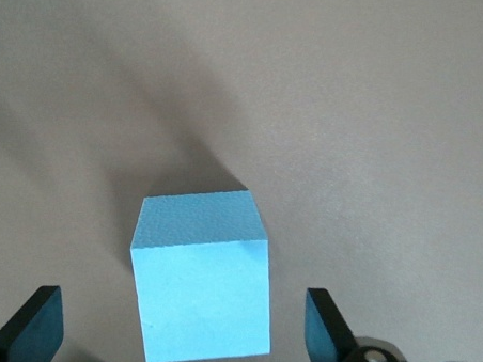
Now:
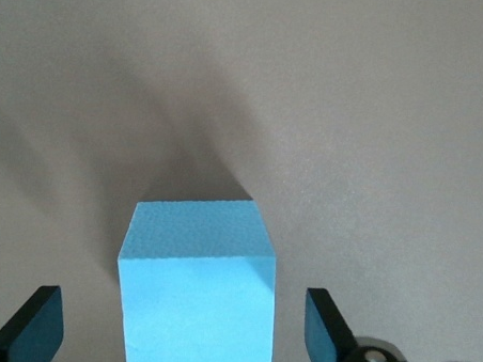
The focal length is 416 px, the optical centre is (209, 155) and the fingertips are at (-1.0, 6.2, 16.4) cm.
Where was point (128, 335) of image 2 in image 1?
[143, 314]
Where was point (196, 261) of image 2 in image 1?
[198, 246]
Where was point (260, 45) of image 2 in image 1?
[246, 50]
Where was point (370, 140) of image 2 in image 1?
[352, 130]
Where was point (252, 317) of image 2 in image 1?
[250, 293]
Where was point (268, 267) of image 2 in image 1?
[262, 249]
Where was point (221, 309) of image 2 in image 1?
[223, 287]
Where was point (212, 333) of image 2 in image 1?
[216, 309]
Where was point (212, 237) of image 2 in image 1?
[211, 225]
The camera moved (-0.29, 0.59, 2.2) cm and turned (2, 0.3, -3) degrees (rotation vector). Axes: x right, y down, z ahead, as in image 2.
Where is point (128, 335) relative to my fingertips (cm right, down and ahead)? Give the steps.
Match in image 1: (143, 314)
Lens distortion: small
With the camera's turn undone = (143, 314) rotated by (-2, -0.3, 3) degrees = (131, 327)
Shift in y = 327 - 335 = -8 px, too small to triangulate
Depth ≈ 16.2 cm
Right of the camera = (x - centre x) × depth / focal length = (128 - 209) × 16.2 / 416 = -3.2 cm
Down from the camera = (y - centre y) × depth / focal length = (335 - 155) × 16.2 / 416 = 7.0 cm
From the fingertips = (right, down, depth) - fingertips = (-3.2, 7.0, 16.2) - (-1.0, 6.2, 16.4) = (-2.2, 0.8, -0.2) cm
Between the fingers? maybe
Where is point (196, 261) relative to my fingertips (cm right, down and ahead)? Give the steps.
Match in image 1: (198, 246)
Lens distortion: small
With the camera's turn undone = (198, 246) rotated by (-2, -0.3, 3) degrees = (191, 261)
Shift in x = 191 - 196 = -5 px, too small to triangulate
Depth ≈ 15.4 cm
Right of the camera = (x - centre x) × depth / focal length = (196 - 209) × 15.4 / 416 = -0.5 cm
Down from the camera = (y - centre y) × depth / focal length = (261 - 155) × 15.4 / 416 = 3.9 cm
From the fingertips = (right, down, depth) - fingertips = (-0.5, 3.9, 15.4) - (-1.0, 6.2, 16.4) = (0.5, -2.3, -1.0) cm
Between the fingers? no
